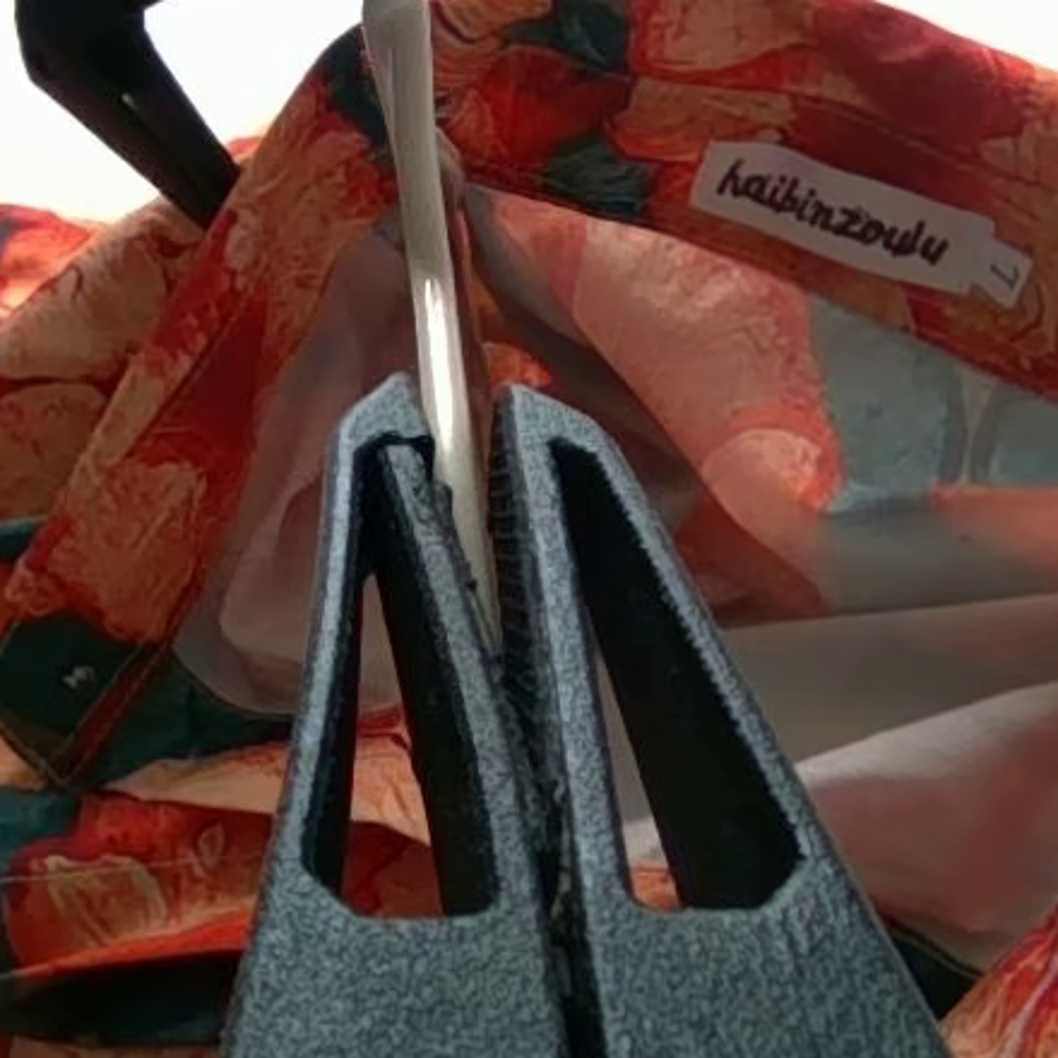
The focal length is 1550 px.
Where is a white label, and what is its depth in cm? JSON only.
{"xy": [830, 210], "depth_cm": 24.1}
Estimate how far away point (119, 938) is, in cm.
23.4
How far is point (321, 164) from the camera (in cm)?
24.7
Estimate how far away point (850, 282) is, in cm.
24.6
